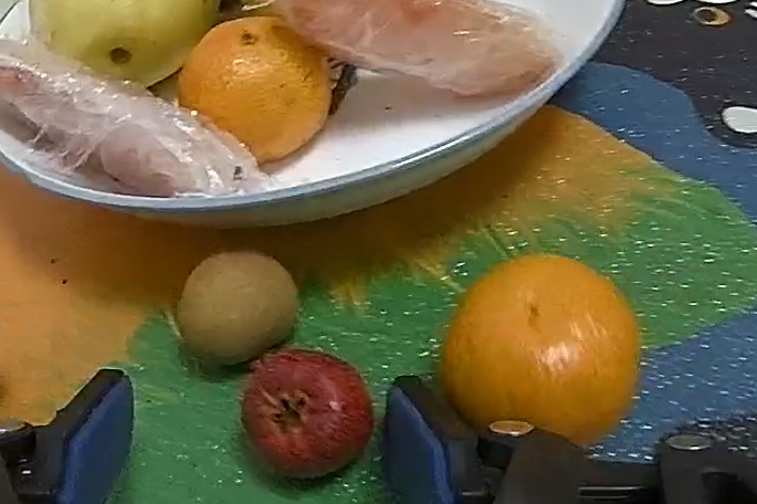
To slide the small tan fruit @ <235, 312> toward the centre of the photo, which side of it should you push on, right or left? -> left
To crop this photo so the snack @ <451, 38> stays in but the small tan fruit @ <235, 312> is cut off, which side should I trim from, left or right? -> left
Suppose the small red fruit @ <303, 407> is centered in the frame; which way should the camera turn to center the snack instead, left or right? -> right
After rotating the image 180 degrees, would the small tan fruit @ <235, 312> be shown higher than the snack? -> yes
